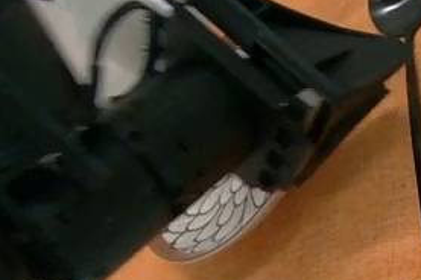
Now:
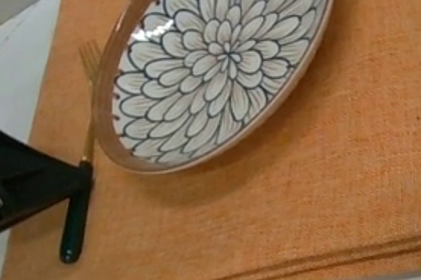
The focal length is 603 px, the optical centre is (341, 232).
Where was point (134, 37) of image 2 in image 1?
hidden
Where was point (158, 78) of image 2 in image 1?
hidden
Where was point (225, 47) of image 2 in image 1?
hidden
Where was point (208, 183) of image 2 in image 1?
[238, 264]
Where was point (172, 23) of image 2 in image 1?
hidden
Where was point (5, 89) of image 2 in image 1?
hidden
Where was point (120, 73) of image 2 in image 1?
hidden
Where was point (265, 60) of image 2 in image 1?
hidden
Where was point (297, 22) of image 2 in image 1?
hidden
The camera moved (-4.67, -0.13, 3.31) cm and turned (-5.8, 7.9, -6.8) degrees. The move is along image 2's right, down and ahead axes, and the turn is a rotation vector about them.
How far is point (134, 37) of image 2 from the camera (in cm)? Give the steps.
Match in image 1: hidden, so can't triangulate
Estimated depth ≈ 44.5 cm
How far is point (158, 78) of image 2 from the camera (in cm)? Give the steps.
Match in image 1: hidden, so can't triangulate
Estimated depth ≈ 43.6 cm
